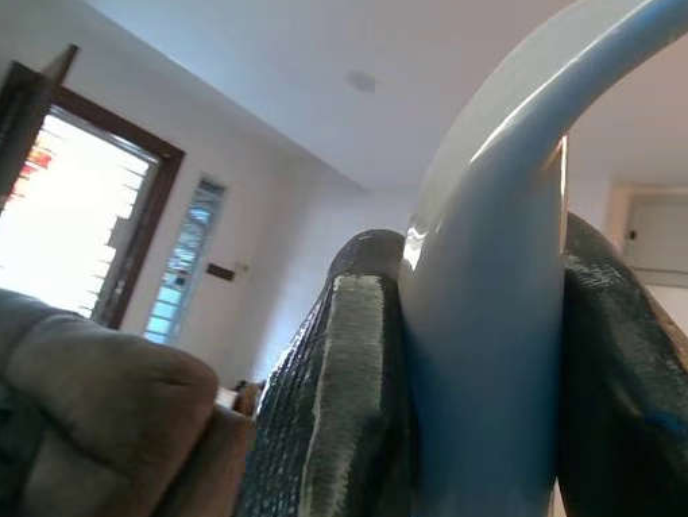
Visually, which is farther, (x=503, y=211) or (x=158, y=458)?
(x=158, y=458)

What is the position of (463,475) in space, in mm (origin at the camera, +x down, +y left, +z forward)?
(28, -15, 70)

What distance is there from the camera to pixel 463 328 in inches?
2.56

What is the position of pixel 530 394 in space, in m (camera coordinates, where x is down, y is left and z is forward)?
(0.016, -0.023, 0.066)

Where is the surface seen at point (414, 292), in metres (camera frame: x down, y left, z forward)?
(0.004, -0.009, 0.068)

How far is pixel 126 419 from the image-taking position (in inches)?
37.98

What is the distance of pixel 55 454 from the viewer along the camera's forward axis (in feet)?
3.246

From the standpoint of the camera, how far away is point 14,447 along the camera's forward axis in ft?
3.157

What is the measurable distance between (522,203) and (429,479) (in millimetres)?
39

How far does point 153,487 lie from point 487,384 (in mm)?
986

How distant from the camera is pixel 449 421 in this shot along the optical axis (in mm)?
68

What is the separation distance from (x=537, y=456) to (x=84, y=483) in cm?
103.6

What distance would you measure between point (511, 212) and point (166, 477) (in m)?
0.993

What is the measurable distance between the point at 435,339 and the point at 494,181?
0.067 feet

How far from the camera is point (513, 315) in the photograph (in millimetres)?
64

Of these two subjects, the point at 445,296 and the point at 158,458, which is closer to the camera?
the point at 445,296

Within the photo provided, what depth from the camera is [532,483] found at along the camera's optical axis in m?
0.069

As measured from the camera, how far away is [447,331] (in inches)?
2.59

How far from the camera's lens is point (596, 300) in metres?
0.061
